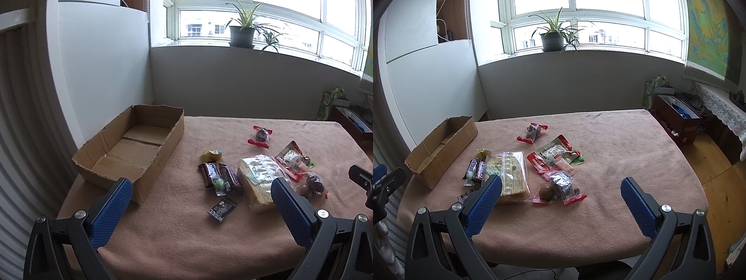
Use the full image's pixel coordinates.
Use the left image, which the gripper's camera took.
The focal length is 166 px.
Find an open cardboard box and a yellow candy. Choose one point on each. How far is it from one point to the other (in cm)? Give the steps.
Open cardboard box: at (130, 150), depth ≈ 37.1 cm
Yellow candy: at (210, 155), depth ≈ 35.4 cm
Gap across the image ≈ 19.4 cm
Depth gap = 37.1 − 35.4 = 1.7 cm
Total distance = √(gap across the image² + depth gap²) = √(19.4² + 1.7²) = 19.5 cm
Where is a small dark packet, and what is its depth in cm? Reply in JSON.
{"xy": [221, 206], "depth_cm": 25.0}
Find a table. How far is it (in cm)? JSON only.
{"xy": [178, 233], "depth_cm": 21.3}
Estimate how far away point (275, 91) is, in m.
0.905
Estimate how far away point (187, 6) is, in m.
1.224
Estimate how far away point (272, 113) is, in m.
0.983
